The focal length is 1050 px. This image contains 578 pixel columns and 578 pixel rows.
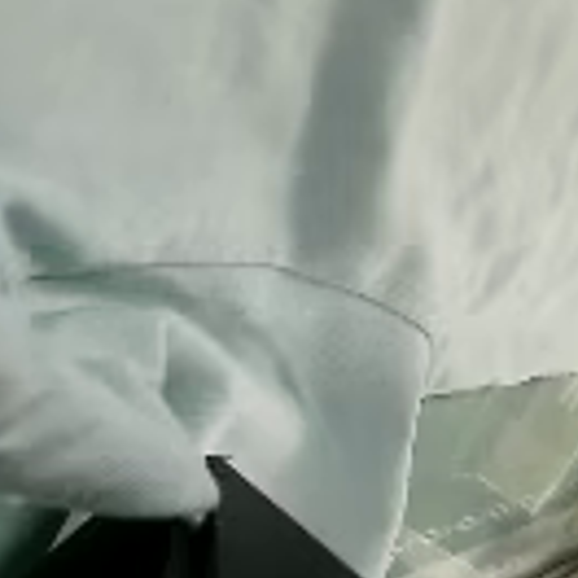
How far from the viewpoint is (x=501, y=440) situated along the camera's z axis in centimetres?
39.8

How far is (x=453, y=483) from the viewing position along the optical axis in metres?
0.38

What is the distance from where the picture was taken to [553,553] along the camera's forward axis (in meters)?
0.58

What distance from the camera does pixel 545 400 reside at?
1.361 feet

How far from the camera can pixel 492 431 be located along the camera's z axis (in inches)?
15.13

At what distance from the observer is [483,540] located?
458 mm

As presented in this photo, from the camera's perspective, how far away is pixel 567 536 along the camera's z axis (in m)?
0.58

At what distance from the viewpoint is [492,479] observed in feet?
1.36

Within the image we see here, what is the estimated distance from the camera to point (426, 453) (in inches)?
13.50
